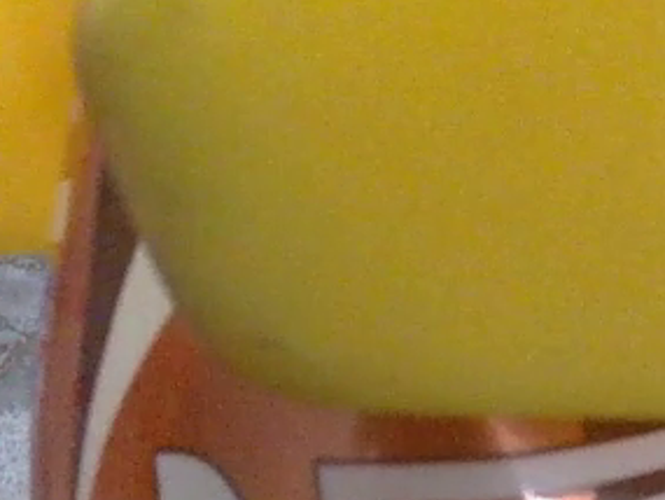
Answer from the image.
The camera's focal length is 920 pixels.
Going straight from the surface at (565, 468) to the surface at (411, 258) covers 0.020 metres.
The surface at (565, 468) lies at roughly 0.049 metres from the camera.
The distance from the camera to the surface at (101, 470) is 0.056 metres.
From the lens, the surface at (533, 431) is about 0.049 metres away.
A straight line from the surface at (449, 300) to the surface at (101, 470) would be 0.029 metres long.
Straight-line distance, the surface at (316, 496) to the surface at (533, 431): 0.013 metres.
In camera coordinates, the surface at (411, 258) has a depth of 0.037 metres.
